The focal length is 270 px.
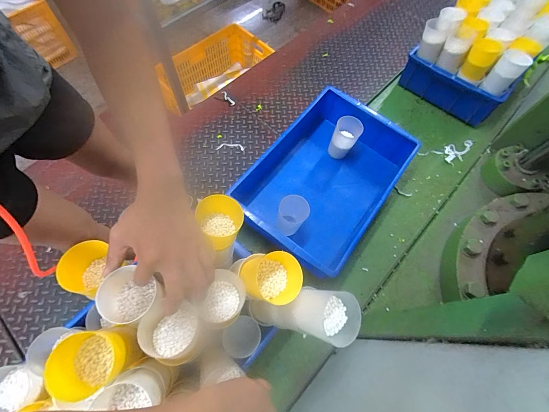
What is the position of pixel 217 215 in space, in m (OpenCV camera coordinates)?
(-0.086, 0.015, 0.414)

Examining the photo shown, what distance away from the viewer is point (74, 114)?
1.758 feet

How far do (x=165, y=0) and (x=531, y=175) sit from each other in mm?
1330

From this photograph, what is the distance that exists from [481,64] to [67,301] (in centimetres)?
100.5

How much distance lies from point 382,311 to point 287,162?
0.406m

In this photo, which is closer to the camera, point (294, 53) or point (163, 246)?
point (163, 246)

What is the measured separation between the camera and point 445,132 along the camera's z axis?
0.776 meters

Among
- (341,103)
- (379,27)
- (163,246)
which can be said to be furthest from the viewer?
(379,27)

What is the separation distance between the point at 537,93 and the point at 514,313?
3.167ft

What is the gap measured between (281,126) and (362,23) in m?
1.046

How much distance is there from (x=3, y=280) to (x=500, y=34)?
1754 mm

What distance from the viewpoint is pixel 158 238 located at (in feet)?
0.967

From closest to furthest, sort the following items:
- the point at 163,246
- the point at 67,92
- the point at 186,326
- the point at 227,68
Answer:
the point at 163,246
the point at 186,326
the point at 67,92
the point at 227,68

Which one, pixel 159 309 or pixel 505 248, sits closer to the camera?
pixel 159 309

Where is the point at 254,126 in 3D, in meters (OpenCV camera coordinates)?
(-0.096, -0.380, 1.304)

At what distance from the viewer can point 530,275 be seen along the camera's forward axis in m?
0.153

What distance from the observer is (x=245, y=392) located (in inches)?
11.85

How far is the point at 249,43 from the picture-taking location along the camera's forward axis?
178.6 cm

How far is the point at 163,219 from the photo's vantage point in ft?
0.988

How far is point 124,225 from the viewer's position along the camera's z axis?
30.4 centimetres

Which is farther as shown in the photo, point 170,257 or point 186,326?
point 186,326

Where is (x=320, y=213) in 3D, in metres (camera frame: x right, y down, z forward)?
(0.112, 0.018, 0.662)

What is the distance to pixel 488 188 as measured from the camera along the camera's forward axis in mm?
672
